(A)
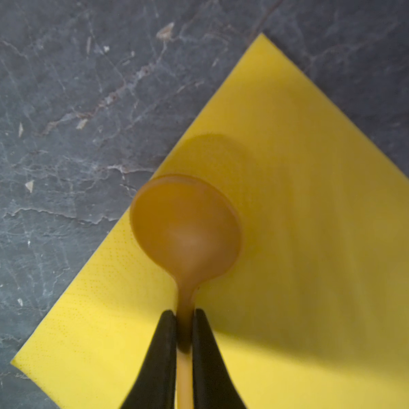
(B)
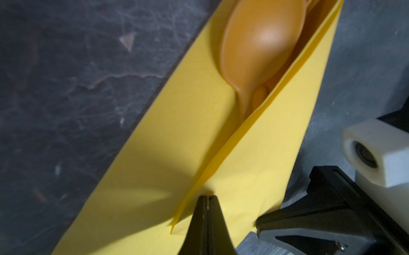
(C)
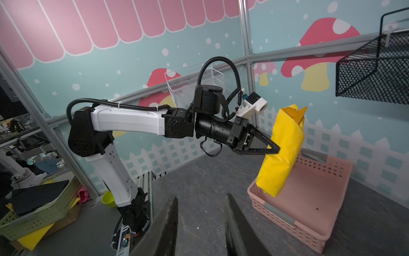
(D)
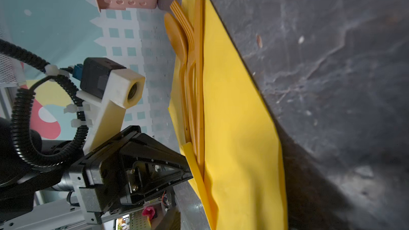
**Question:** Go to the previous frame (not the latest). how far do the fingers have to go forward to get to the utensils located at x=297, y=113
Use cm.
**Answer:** 23.4 cm.

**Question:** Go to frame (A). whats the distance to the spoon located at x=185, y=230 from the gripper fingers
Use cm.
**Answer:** 4.0 cm.

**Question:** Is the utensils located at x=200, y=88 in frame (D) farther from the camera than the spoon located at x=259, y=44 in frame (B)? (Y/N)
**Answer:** Y.

